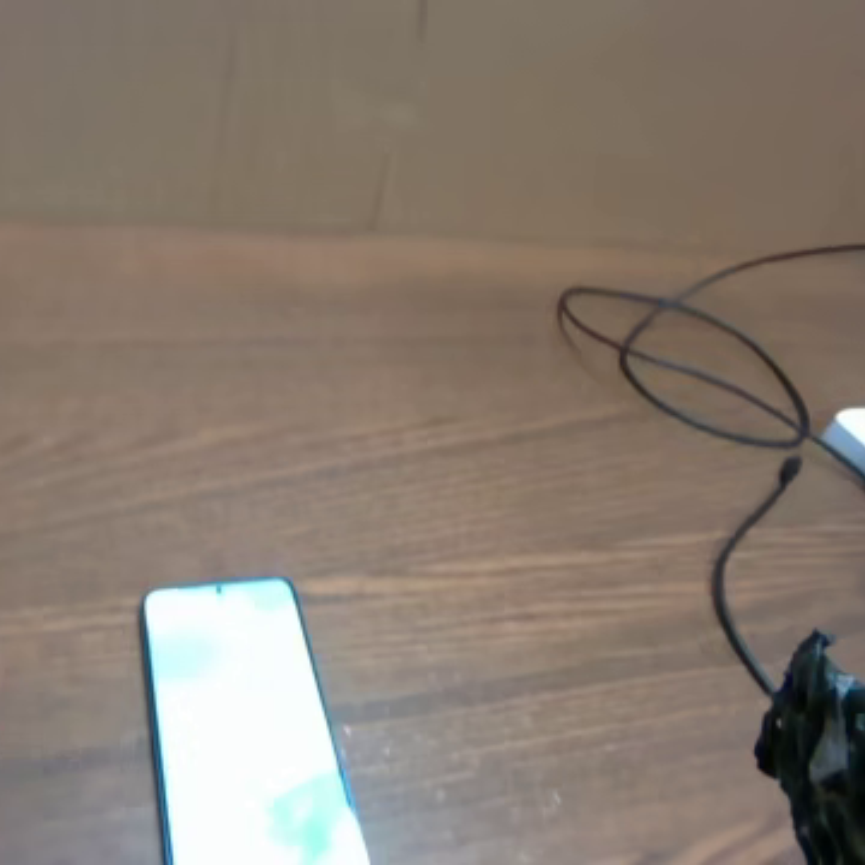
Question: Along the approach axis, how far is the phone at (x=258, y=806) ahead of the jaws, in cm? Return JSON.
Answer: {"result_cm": 14.2}

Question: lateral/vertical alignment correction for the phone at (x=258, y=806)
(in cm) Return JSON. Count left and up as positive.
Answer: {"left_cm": 3.7, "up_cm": -19.8}

